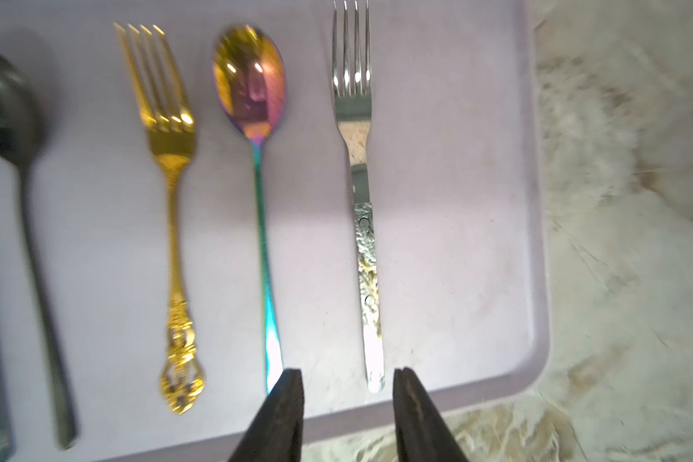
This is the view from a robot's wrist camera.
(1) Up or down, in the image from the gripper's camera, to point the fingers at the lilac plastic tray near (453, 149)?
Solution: Up
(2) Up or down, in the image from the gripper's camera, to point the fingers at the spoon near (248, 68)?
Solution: Up
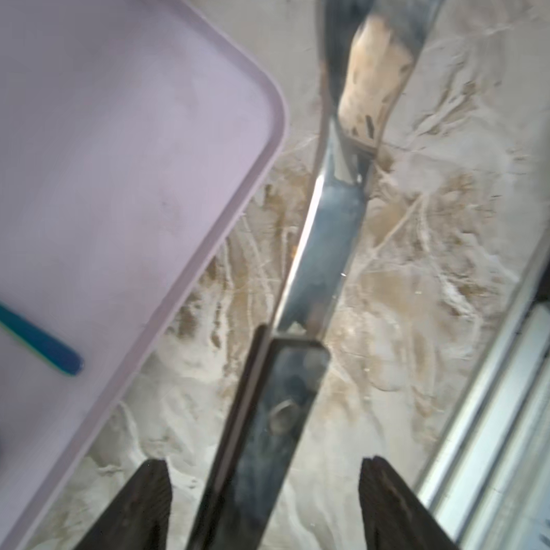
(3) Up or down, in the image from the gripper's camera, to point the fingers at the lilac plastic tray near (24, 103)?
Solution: Up
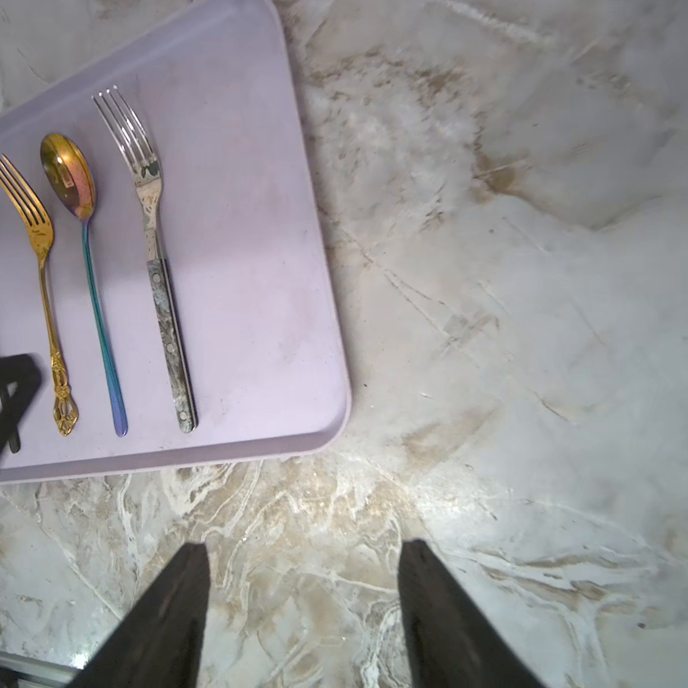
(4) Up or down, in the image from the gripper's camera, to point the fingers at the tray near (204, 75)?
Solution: Up
